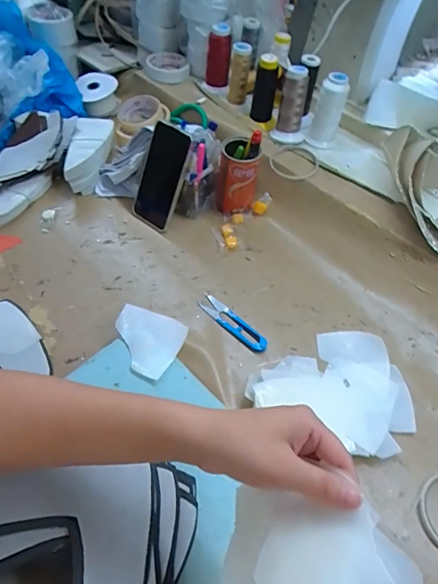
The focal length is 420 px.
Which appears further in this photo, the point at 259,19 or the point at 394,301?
the point at 259,19

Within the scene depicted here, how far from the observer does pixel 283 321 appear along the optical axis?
0.599 metres

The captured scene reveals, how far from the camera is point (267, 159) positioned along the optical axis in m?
0.706

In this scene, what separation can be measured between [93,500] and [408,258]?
0.515 metres

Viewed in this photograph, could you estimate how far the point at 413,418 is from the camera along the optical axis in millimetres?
511

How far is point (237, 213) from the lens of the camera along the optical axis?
2.347 feet

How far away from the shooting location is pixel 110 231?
2.236 feet

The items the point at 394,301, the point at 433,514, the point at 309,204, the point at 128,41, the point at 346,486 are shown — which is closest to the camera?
the point at 346,486

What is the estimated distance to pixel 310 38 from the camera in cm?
80.4

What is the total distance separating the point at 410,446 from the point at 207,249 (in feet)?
1.295

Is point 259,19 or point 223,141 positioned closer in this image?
point 223,141

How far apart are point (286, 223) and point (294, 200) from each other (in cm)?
4.1

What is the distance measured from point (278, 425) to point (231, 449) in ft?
0.122

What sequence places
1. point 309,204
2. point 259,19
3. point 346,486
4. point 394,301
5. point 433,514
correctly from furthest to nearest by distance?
point 259,19, point 309,204, point 394,301, point 433,514, point 346,486

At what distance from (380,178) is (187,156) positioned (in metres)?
0.341

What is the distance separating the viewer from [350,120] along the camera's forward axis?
0.743 meters

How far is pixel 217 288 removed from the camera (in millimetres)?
627

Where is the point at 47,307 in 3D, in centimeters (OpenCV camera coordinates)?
(-24.3, 2.2, 59.0)

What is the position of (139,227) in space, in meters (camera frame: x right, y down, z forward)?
(-0.133, -0.108, 0.692)

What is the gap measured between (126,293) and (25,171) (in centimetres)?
29.3

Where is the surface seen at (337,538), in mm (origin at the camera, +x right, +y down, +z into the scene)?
(78, 163, 274)

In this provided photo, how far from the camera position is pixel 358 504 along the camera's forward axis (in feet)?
0.912
